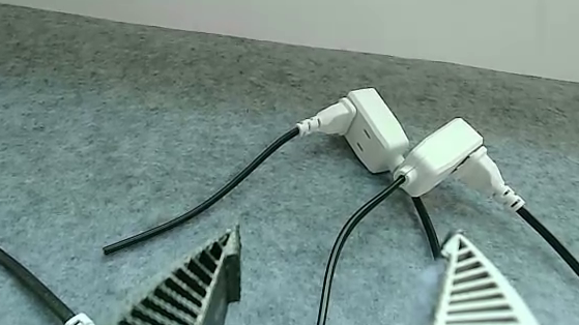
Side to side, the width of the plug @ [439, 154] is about 2.2 cm.
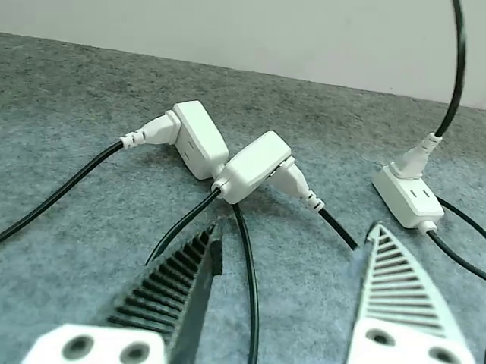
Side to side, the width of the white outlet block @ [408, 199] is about 3.2 cm.
